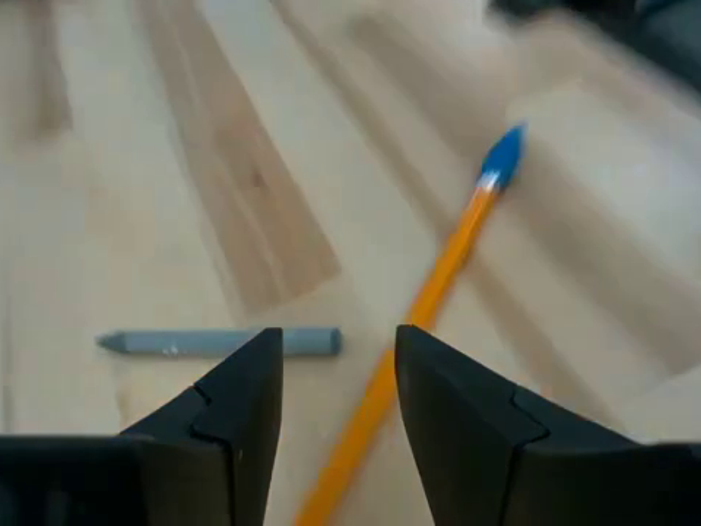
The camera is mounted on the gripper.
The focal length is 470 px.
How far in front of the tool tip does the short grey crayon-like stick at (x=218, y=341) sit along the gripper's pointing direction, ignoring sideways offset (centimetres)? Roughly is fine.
Approx. 4 centimetres
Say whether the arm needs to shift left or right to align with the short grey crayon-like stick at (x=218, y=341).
Left
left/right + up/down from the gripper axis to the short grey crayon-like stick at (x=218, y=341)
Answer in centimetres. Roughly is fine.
4 centimetres left and 2 centimetres down
